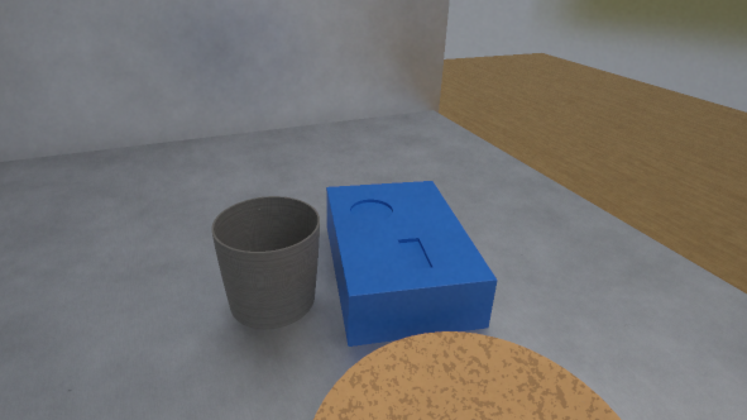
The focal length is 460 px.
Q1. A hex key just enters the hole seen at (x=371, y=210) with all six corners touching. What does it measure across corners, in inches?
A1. Around 1.6 inches.

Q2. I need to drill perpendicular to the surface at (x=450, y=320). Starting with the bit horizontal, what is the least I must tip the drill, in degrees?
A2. Around 0°.

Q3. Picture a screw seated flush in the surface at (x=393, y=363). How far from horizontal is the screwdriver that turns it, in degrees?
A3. Around 68°.

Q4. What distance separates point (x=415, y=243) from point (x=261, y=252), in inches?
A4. Around 5.3 inches.

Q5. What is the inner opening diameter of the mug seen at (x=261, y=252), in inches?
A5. Around 3.1 inches.

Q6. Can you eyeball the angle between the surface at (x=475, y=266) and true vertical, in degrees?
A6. Around 90°.

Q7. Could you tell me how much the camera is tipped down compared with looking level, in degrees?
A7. Around 31°.

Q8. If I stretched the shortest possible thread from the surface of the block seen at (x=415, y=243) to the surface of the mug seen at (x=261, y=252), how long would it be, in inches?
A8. Around 0.6 inches.

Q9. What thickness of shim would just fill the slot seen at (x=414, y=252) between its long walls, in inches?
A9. Around 0.7 inches.

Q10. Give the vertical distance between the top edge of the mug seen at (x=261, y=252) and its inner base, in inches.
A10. Around 2.8 inches.

